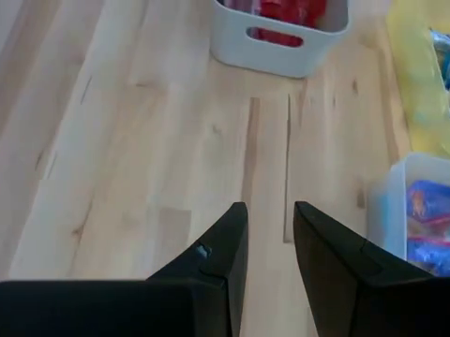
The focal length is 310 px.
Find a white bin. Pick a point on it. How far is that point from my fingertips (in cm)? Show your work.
Where the fingertips would meet: pixel (277, 217), depth ≈ 10.9 cm
White bin: pixel (243, 51), depth ≈ 32.3 cm
Ahead = object depth − fingertip depth = 32.3 − 10.9 = 21.4 cm
Right of the fingertips ≈ -1.6 cm
Down from the fingertips ≈ -13.9 cm
Total distance = √(ahead² + right² + down²) = √(21.4² + (-1.6)² + (-13.9)²) = 25.6 cm
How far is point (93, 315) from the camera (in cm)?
3.5
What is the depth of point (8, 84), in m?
0.29
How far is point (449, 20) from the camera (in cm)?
44.5
